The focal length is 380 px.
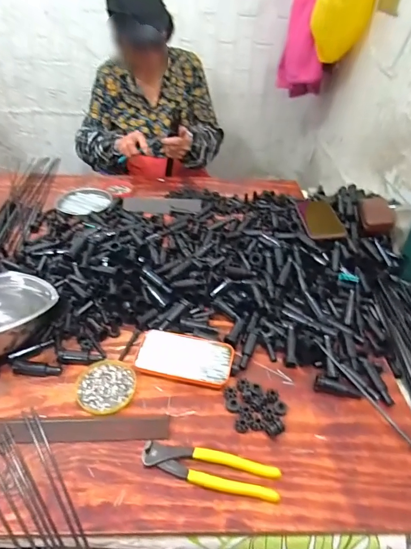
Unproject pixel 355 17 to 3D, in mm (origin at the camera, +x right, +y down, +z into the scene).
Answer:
(446, -763, 1115)

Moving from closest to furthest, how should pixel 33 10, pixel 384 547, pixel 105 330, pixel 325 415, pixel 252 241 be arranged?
1. pixel 384 547
2. pixel 325 415
3. pixel 105 330
4. pixel 252 241
5. pixel 33 10

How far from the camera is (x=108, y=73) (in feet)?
4.163

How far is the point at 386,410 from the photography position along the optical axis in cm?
53.9

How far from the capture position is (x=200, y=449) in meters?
0.468

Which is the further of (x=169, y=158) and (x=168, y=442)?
(x=169, y=158)

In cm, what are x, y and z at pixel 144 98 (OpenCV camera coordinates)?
(-21.0, -60.5, 129.4)

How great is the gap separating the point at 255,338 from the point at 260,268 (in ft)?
0.579

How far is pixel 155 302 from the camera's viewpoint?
664 mm

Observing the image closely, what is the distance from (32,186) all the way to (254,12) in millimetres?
1201

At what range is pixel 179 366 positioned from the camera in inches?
22.19

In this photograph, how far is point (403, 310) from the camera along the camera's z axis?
68.6 cm

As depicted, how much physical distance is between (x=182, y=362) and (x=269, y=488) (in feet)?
0.671

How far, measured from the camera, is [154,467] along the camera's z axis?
0.457m

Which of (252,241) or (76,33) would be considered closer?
(252,241)

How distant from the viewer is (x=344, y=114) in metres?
1.351

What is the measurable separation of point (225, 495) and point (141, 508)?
0.098m

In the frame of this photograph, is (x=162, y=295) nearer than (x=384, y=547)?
No

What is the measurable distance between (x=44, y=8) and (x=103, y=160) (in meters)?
0.811

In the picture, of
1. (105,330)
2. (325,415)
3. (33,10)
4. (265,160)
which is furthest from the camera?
(265,160)

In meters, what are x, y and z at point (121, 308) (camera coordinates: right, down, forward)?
(-0.149, 0.060, 0.663)

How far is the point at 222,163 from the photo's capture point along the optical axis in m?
2.114

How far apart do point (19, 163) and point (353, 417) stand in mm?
2087
